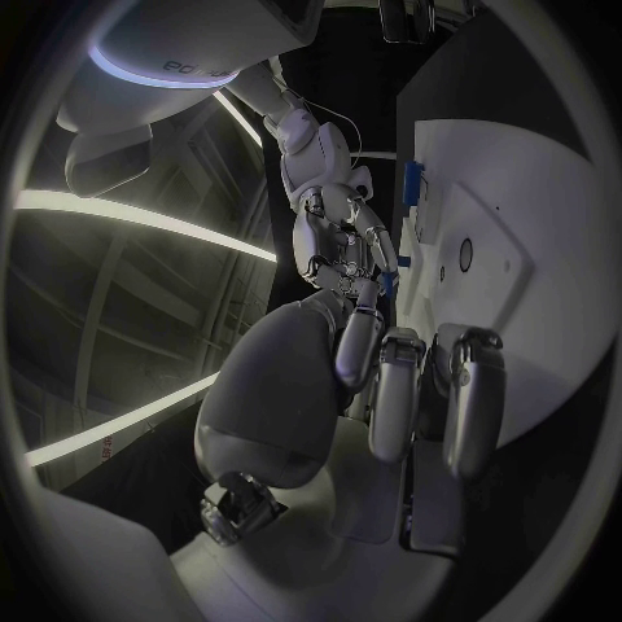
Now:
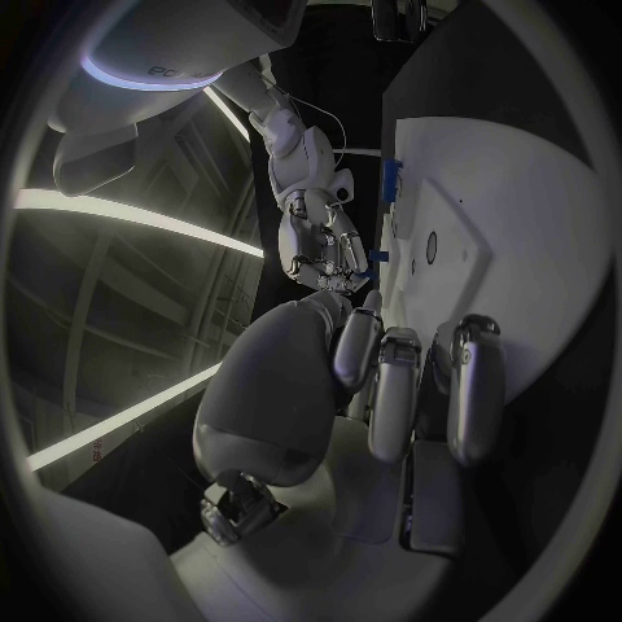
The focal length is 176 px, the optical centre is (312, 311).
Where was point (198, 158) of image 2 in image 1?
[211, 164]
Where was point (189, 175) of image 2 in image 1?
[203, 180]
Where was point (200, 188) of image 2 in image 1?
[213, 193]
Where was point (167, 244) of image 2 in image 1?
[181, 247]
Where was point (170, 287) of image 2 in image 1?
[183, 289]
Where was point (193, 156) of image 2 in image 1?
[206, 161]
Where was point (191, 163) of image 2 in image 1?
[204, 169]
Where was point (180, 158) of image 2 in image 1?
[193, 164]
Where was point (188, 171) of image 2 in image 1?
[201, 176]
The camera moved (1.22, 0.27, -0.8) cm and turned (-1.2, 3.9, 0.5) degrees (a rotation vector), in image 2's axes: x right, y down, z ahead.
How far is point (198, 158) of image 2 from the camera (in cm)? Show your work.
In image 1: (211, 164)
Lens distortion: too large to triangulate
Estimated depth ≈ 188.6 cm
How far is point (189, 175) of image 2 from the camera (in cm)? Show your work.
In image 1: (203, 180)
Lens distortion: too large to triangulate
Estimated depth ≈ 185.6 cm
